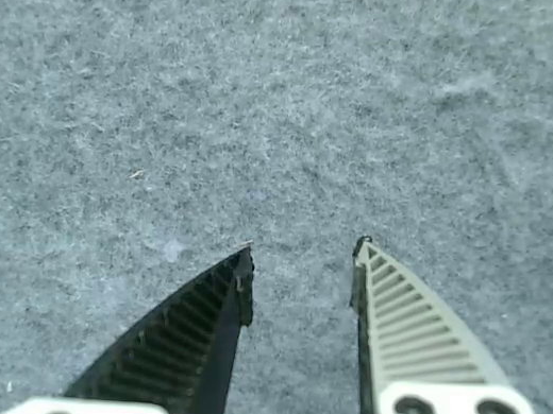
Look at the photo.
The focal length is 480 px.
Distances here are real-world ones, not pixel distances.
Straight-line distance, the spot at (201, 34) to the spot at (405, 220): 8.4 centimeters.
From where the picture was taken, the spot at (64, 69) is about 15.0 centimeters away.
From where the picture was taken, the spot at (524, 155) is about 14.2 centimeters away.
